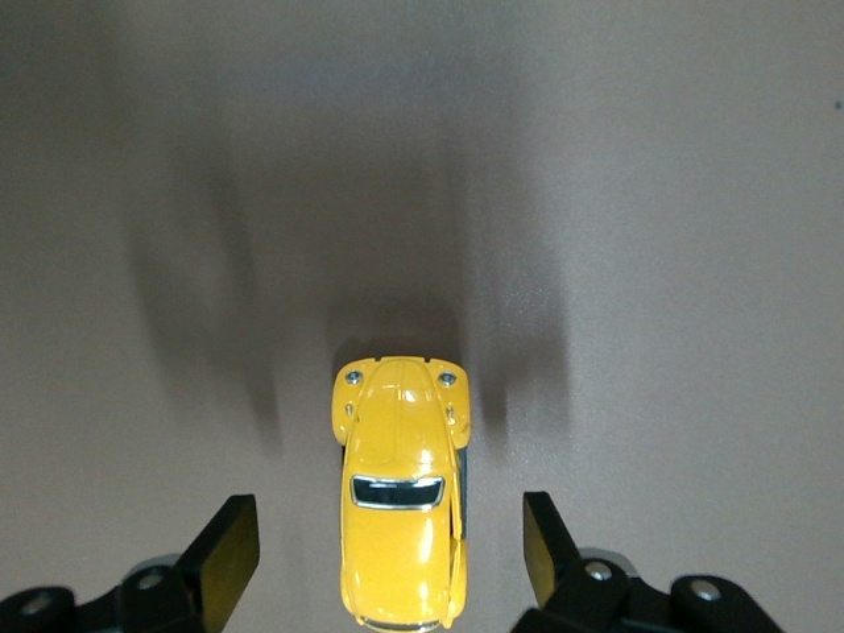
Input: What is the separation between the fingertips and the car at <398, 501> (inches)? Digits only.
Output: 0.8
